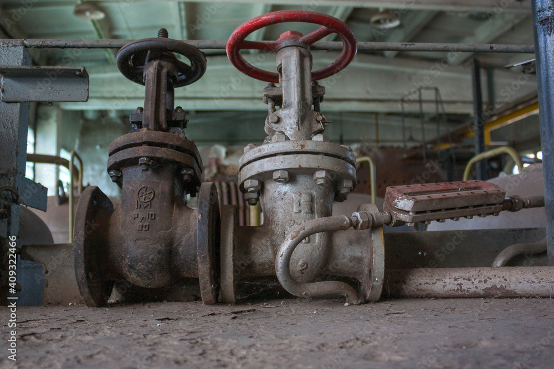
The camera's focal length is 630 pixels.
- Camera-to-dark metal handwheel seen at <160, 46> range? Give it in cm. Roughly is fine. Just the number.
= 114
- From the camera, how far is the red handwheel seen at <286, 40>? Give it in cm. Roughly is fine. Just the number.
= 119
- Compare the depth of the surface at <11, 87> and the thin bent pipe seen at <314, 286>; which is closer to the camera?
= thin bent pipe seen at <314, 286>
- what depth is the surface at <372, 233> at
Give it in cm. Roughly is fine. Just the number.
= 110
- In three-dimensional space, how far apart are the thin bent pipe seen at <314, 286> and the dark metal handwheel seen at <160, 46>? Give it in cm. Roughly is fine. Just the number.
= 51
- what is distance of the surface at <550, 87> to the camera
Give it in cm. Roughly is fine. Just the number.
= 119
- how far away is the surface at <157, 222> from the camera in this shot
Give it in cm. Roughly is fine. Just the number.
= 108
